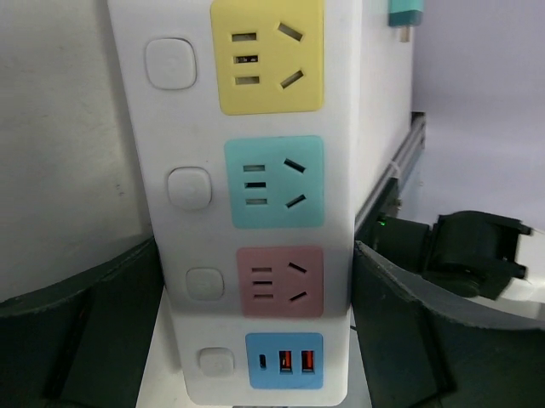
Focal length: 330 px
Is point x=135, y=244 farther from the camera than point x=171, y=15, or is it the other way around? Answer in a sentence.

Point x=135, y=244 is further away.

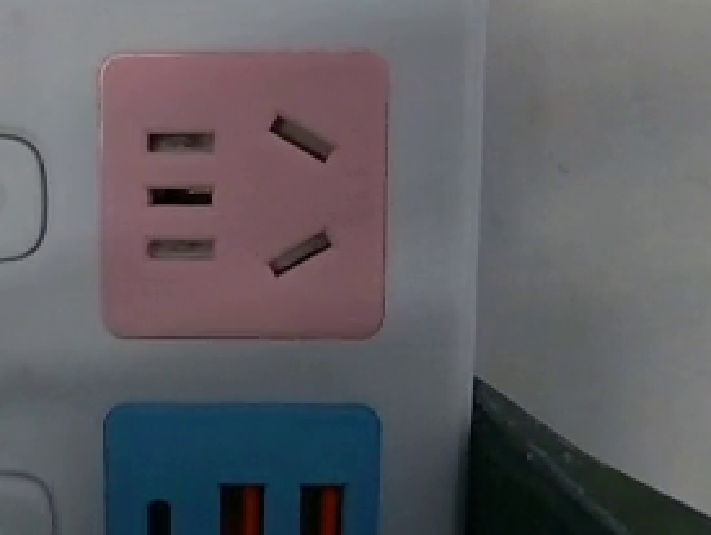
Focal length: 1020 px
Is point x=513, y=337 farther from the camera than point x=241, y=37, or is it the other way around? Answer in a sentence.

Point x=513, y=337 is further away.

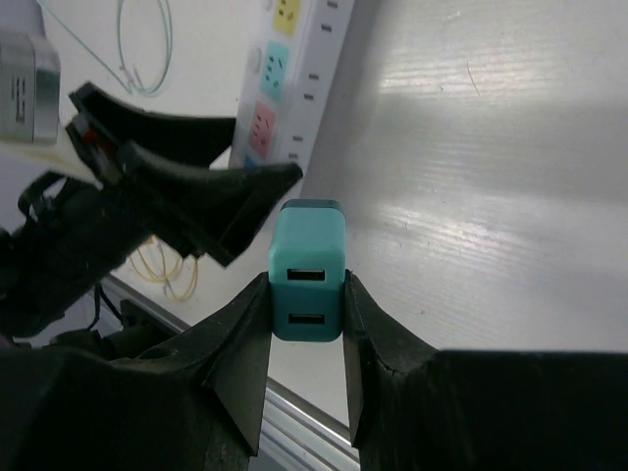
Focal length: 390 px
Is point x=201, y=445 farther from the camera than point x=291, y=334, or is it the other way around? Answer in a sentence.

Point x=291, y=334 is further away.

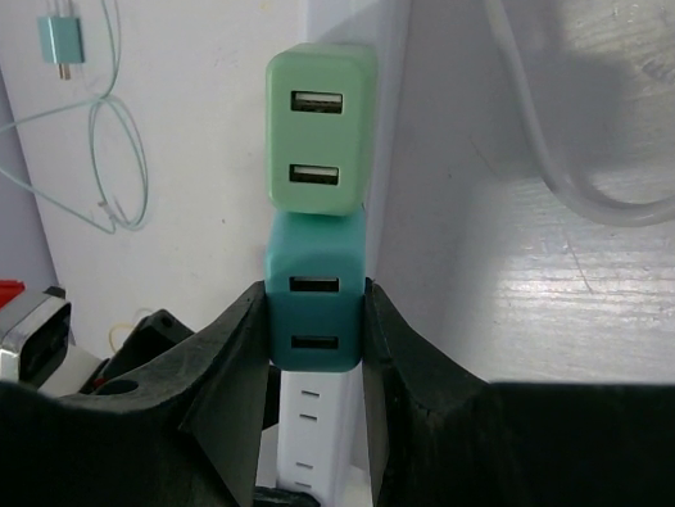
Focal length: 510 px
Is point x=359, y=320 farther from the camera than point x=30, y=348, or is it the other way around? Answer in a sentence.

Point x=30, y=348 is further away.

